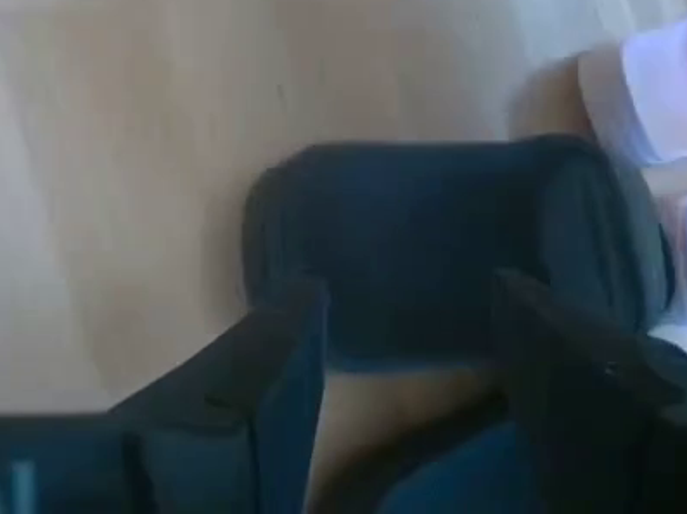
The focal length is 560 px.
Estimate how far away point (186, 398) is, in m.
0.059
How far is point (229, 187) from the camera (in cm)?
18.6
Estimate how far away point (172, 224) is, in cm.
17.2
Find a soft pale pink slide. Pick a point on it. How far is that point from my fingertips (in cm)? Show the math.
Where the fingertips would meet: at (418, 297), depth ≈ 10.9 cm
Soft pale pink slide: at (641, 96), depth ≈ 30.3 cm
Forward = object depth - fingertip depth = 30.3 - 10.9 = 19.4 cm
Right of the fingertips ≈ 14.0 cm
Down from the fingertips ≈ -7.6 cm
Total distance = √(forward² + right² + down²) = √(19.4² + 14.0² + (-7.6)²) = 25.1 cm
